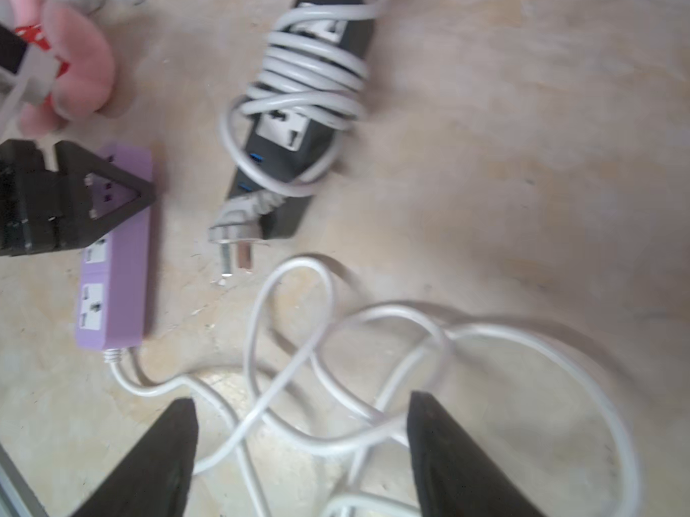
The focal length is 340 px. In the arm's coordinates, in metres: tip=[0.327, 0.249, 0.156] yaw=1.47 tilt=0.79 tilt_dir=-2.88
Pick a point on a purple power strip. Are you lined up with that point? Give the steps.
Purple power strip: pixel (111, 308)
Going straight down, the gripper lands at: (371, 373)
Offset right in the image: about -0.196 m
Offset up in the image: about 0.038 m
Image right, in the arm's axes = (cos(yaw), sin(yaw)) = (cos(1.47), sin(1.47)) = (0.101, 0.995)
Image up, in the arm's axes = (-sin(yaw), cos(yaw)) = (-0.995, 0.101)
Move = offset right * image right + offset up * image up = -0.196 * (0.101, 0.995) + 0.038 * (-0.995, 0.101) = (-0.058, -0.191) m
Target = tip + move = (0.327, 0.249) + (-0.058, -0.191) = (0.269, 0.058) m
Distance to move = sqrt((-0.058)^2 + (-0.191)^2) = 0.200 m
Lined up (within 0.02 m)? 0.200 >= 0.02, so no
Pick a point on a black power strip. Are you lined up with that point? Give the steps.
Black power strip: pixel (286, 164)
Going straight down, the gripper lands at: (371, 373)
Offset right in the image: about -0.044 m
Offset up in the image: about 0.125 m
Image right, in the arm's axes = (cos(yaw), sin(yaw)) = (cos(1.47), sin(1.47)) = (0.101, 0.995)
Image up, in the arm's axes = (-sin(yaw), cos(yaw)) = (-0.995, 0.101)
Move = offset right * image right + offset up * image up = -0.044 * (0.101, 0.995) + 0.125 * (-0.995, 0.101) = (-0.129, -0.031) m
Target = tip + move = (0.327, 0.249) + (-0.129, -0.031) = (0.198, 0.218) m
Distance to move = sqrt((-0.129)^2 + (-0.031)^2) = 0.133 m
Lined up (within 0.02 m)? 0.133 >= 0.02, so no
